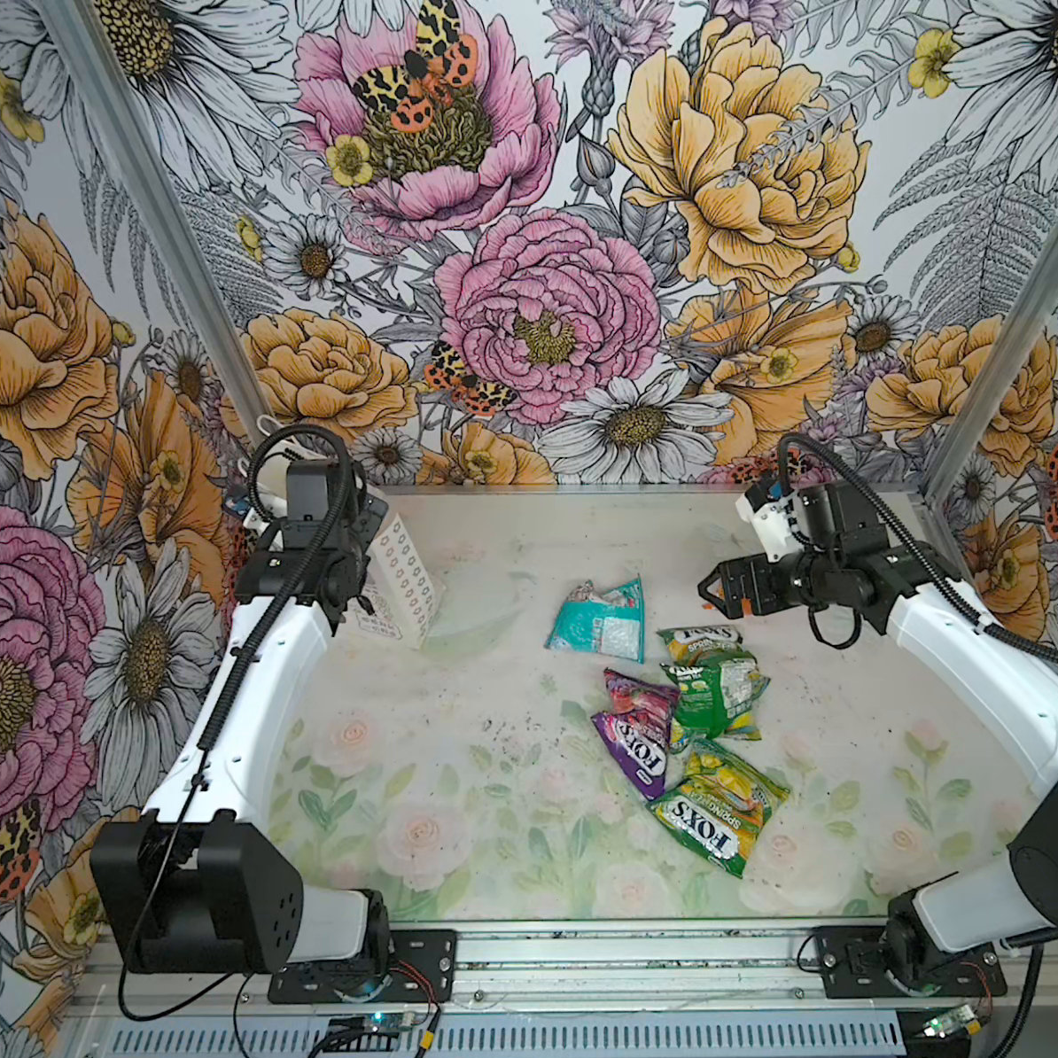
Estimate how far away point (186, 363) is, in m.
0.953
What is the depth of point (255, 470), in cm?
67.4
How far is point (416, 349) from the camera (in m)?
1.054
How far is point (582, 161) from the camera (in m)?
0.855
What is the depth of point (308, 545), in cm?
54.2
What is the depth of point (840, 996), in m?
0.734
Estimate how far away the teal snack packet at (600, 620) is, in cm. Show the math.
True size ≈ 14.4 cm
Edge pixels: (552, 620), (647, 620)
Size in pixels = 647 - 552 = 95 px
Focal length ≈ 670 px
Distance from the camera = focal length * true size / size in pixels = 670 * 14.4 / 95 = 101.6 cm
